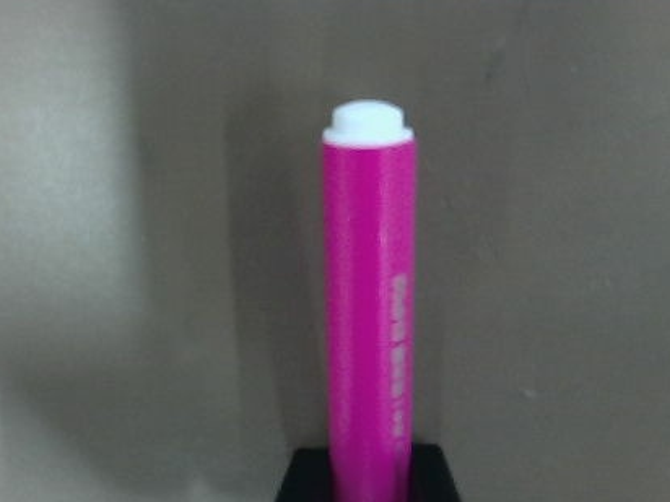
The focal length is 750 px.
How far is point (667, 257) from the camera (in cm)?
14.7
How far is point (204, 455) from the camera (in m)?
0.155
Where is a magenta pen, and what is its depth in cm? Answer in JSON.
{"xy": [368, 140], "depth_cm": 12.6}
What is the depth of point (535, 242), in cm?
14.4
